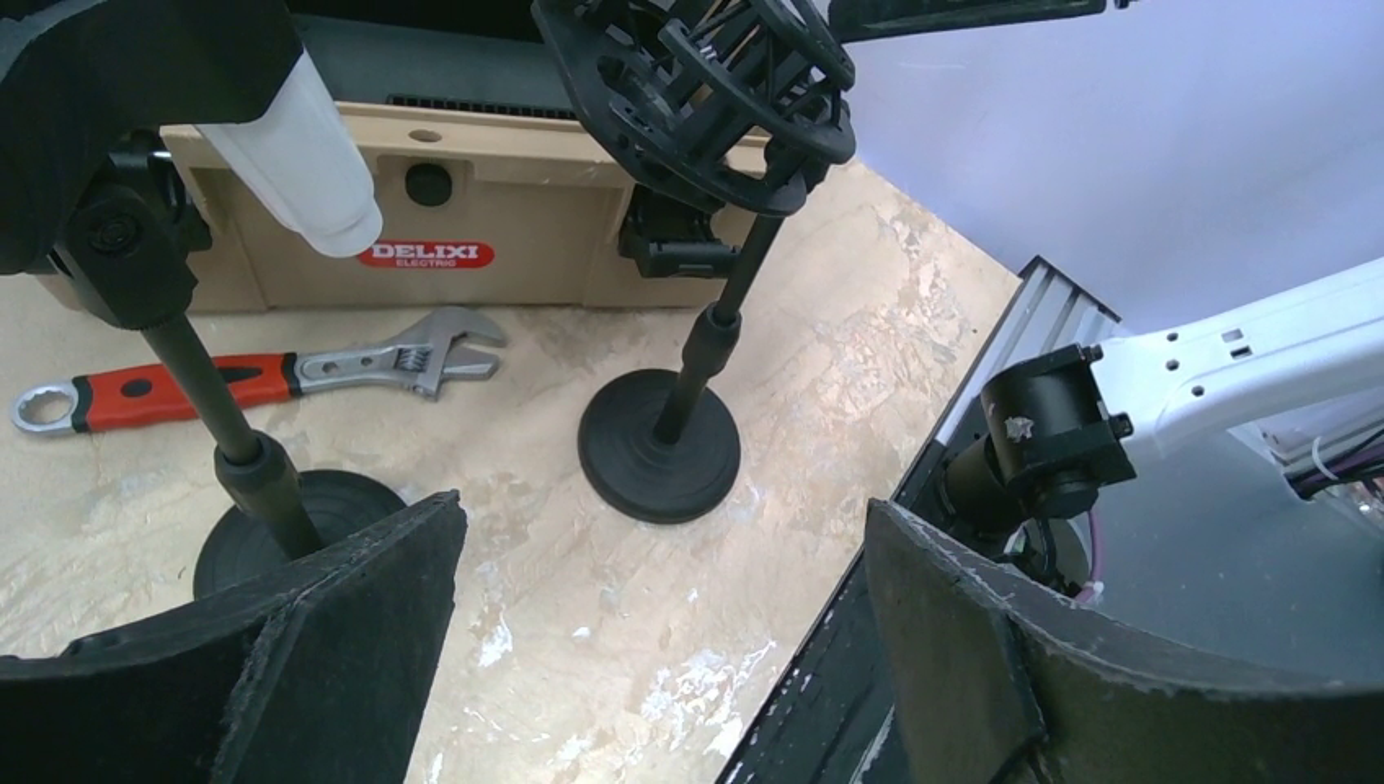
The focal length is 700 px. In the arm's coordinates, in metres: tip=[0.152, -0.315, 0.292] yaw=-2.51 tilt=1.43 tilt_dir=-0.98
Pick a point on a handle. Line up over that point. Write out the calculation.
Handle: at (128, 399)
Spot straight below the gripper: (555, 723)
Gap right in the picture ≈ -0.252 m
Gap up in the picture ≈ 0.150 m
Picture right, in the arm's axes = (cos(yaw), sin(yaw)) = (cos(-2.51), sin(-2.51)) = (-0.807, -0.590)
Picture up, in the arm's axes = (-sin(yaw), cos(yaw)) = (0.590, -0.807)
Move = gap right × picture right + gap up × picture up = -0.252 × (-0.807, -0.590) + 0.150 × (0.590, -0.807) = (0.292, 0.028) m
Target = tip + move = (0.152, -0.315) + (0.292, 0.028) = (0.444, -0.287) m
Length of the move = √(0.292² + 0.028²) = 0.293 m
Lined up to begin with (within 0.02 m)? 0.293 ≥ 0.02, so no
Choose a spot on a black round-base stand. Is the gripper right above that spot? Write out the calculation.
Black round-base stand: at (665, 481)
Spot straight below the gripper: (555, 723)
Gap right in the picture ≈ 0.052 m
Gap up in the picture ≈ 0.142 m
Picture right, in the arm's axes = (cos(yaw), sin(yaw)) = (cos(-2.51), sin(-2.51)) = (-0.807, -0.590)
Picture up, in the arm's axes = (-sin(yaw), cos(yaw)) = (0.590, -0.807)
Move = gap right × picture right + gap up × picture up = 0.052 × (-0.807, -0.590) + 0.142 × (0.590, -0.807) = (0.042, -0.145) m
Target = tip + move = (0.152, -0.315) + (0.042, -0.145) = (0.194, -0.460) m
Length of the move = √(0.042² + (-0.145)²) = 0.151 m
Lined up (within 0.02 m)? 0.151 ≥ 0.02, so no
